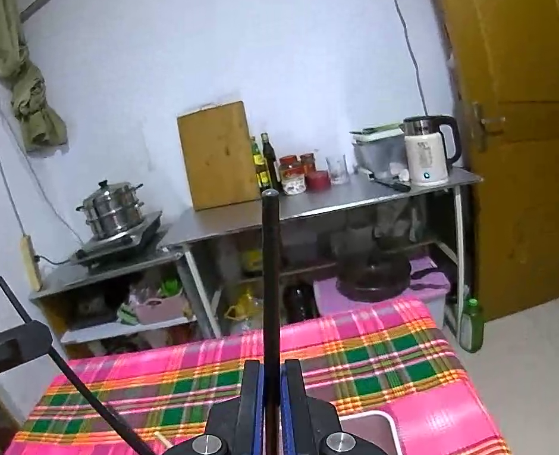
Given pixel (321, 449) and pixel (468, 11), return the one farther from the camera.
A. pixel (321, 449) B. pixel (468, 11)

B. pixel (468, 11)

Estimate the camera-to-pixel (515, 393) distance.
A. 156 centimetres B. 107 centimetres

B. 107 centimetres

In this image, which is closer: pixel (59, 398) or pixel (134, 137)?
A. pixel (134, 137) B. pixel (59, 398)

B. pixel (59, 398)

